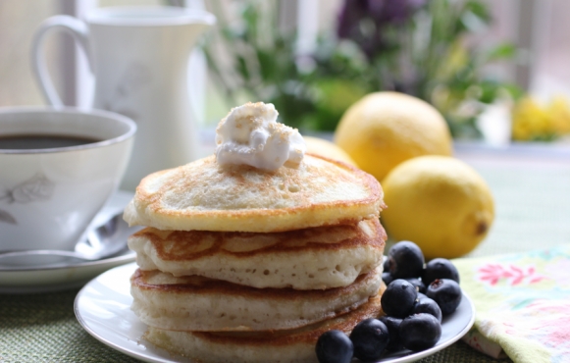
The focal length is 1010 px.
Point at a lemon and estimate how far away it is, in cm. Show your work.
Location: (391, 131)
Edges: (335, 134), (448, 129)
Span in the image = sqrt((448 - 335)^2 + (134 - 129)^2) = 113 px
Actual span: about 6.6 cm
Depth = focal length * actual span / span in the image = 1010 * 6.6 / 113 = 59.0 cm
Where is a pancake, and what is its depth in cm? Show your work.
Location: (255, 196)
Edges: (126, 208), (383, 194)
Span in the image = sqrt((383 - 126)^2 + (208 - 194)^2) = 257 px
Actual span: about 10.3 cm
Depth = focal length * actual span / span in the image = 1010 * 10.3 / 257 = 40.5 cm
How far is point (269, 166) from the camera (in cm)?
41.1
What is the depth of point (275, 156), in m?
0.410
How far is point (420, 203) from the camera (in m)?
0.506
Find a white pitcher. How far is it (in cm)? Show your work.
Location: (137, 76)
Edges: (102, 9), (184, 162)
Span in the image = sqrt((184 - 102)^2 + (162 - 9)^2) = 174 px
Actual span: about 10.1 cm
Depth = focal length * actual span / span in the image = 1010 * 10.1 / 174 = 58.6 cm
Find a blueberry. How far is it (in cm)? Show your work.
Location: (420, 332)
Edges: (400, 337), (440, 326)
Span in the image = sqrt((440 - 400)^2 + (337 - 326)^2) = 41 px
Actual span: about 1.6 cm
Depth = focal length * actual span / span in the image = 1010 * 1.6 / 41 = 39.4 cm
